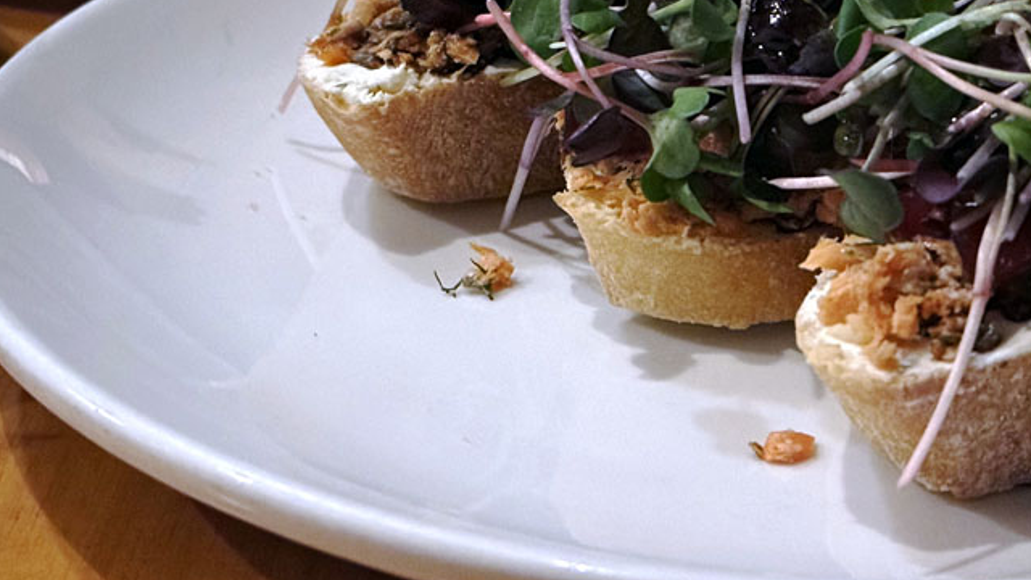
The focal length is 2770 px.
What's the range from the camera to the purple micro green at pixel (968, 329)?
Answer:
Approximately 0.351 metres.
